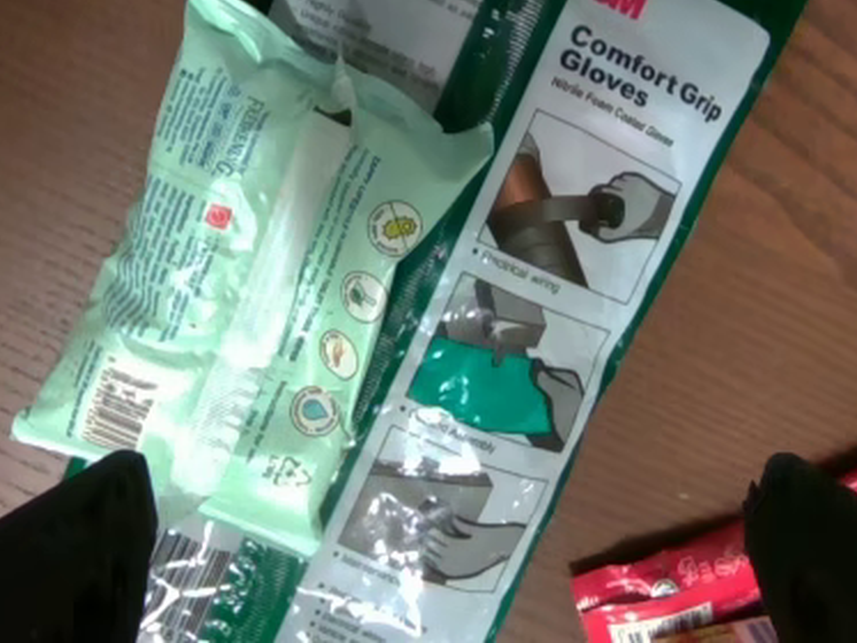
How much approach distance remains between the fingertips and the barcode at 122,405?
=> 2.9 inches or so.
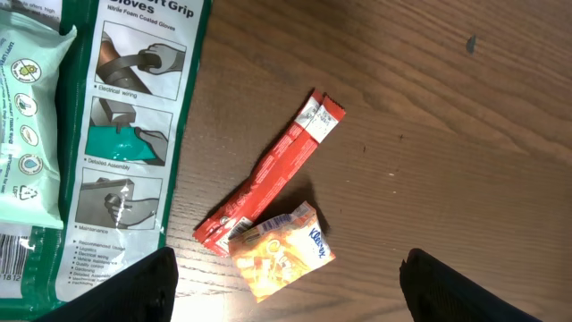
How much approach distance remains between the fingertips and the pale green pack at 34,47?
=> 3.8 inches or so.
